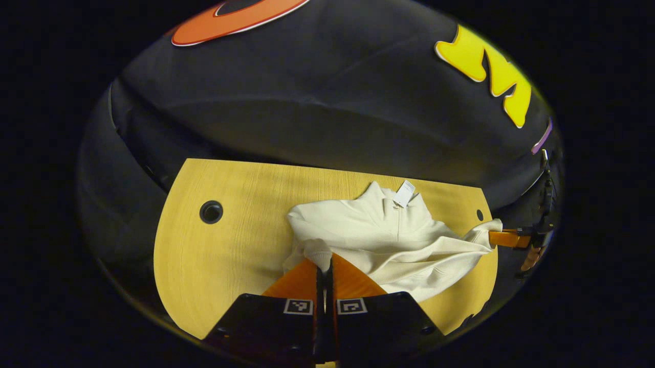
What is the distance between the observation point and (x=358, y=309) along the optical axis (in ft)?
0.18

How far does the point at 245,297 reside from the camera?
59 mm

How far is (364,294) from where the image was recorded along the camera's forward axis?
0.07 meters
